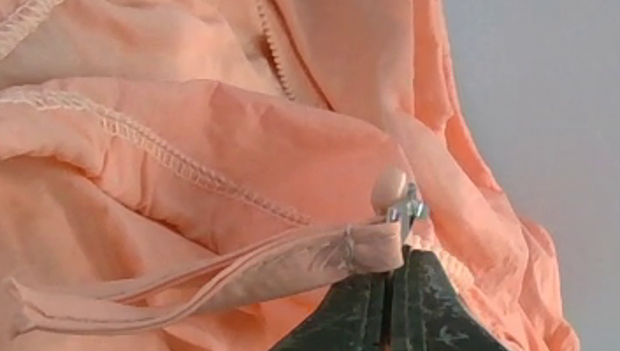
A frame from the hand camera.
Where along the depth axis is the spot at pixel column 390, row 297, counting from the camera? Use a full sentence.
The depth of the spot at pixel column 390, row 297 is 4.5 inches.
depth from camera for the spot at pixel column 513, row 246
Use a full sentence.
The depth at the spot at pixel column 513, row 246 is 20.1 inches.
For the spot at pixel column 21, row 85 and the spot at pixel column 287, row 162, whose distance to the camera is larger? Use a full sentence.
Of the spot at pixel column 21, row 85 and the spot at pixel column 287, row 162, the one farther from the camera is the spot at pixel column 287, row 162.
Is the spot at pixel column 331, row 258 farther from the camera than the spot at pixel column 209, row 330?
No.
Does the spot at pixel column 180, row 190 lie beyond 20 inches of the camera?
No.
